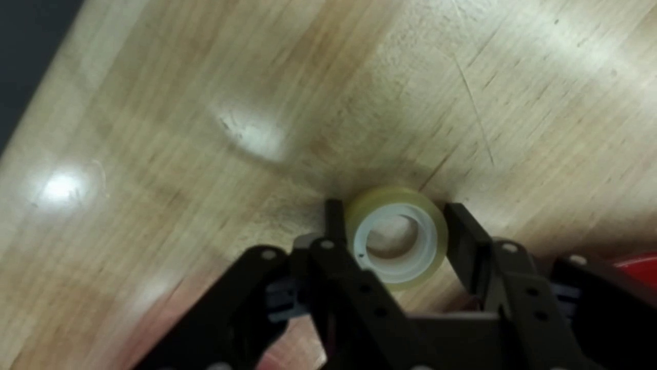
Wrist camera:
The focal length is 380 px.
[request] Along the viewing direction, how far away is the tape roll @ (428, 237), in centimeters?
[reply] 16.1 centimeters
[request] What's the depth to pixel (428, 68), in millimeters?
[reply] 147 millimeters
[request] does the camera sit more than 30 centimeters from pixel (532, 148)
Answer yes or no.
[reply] No
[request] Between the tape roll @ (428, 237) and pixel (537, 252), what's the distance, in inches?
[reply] 2.3 inches
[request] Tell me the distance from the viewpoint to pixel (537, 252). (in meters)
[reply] 0.177 meters
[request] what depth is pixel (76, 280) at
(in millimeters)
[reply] 162 millimeters
